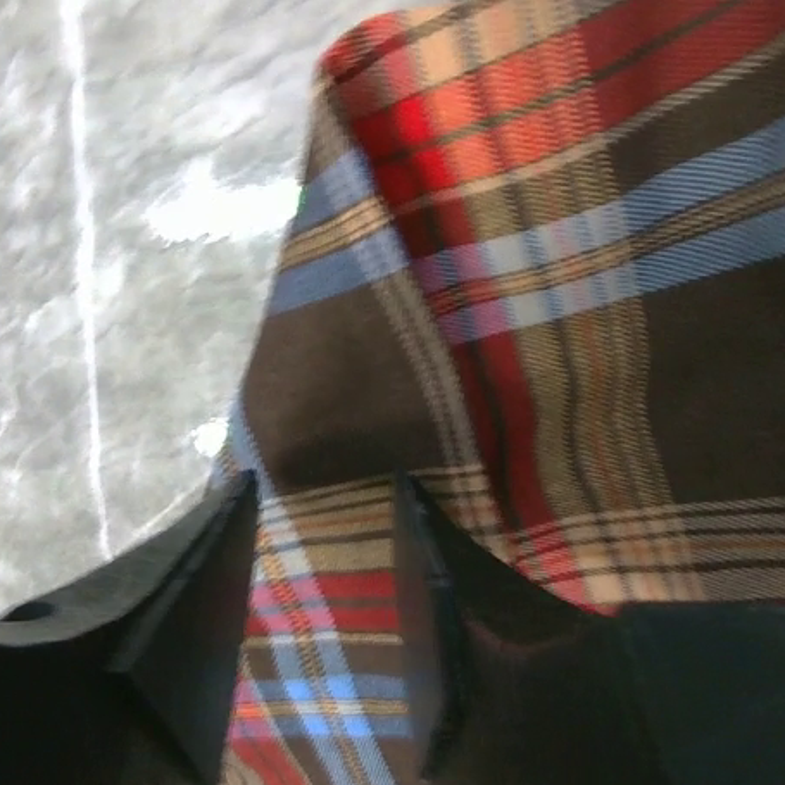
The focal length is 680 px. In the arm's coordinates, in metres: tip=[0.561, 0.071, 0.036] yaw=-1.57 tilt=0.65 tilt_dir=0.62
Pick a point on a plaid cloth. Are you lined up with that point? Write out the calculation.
Plaid cloth: pixel (580, 287)
Going straight down, the gripper lands at: (335, 475)
Error right in the picture ≈ 0.047 m
Error up in the picture ≈ 0.045 m
Picture right, in the arm's axes = (cos(yaw), sin(yaw)) = (cos(-1.57), sin(-1.57)) = (0.001, -1.000)
Picture up, in the arm's axes = (-sin(yaw), cos(yaw)) = (1.000, 0.001)
Move = error right * picture right + error up * picture up = 0.047 * (0.001, -1.000) + 0.045 * (1.000, 0.001) = (0.045, -0.047) m
Goal = tip + move = (0.561, 0.071) + (0.045, -0.047) = (0.606, 0.024) m
Length of the move = sqrt(0.045^2 + (-0.047)^2) = 0.065 m
Lined up (within 0.02 m)? 0.065 >= 0.02, so no
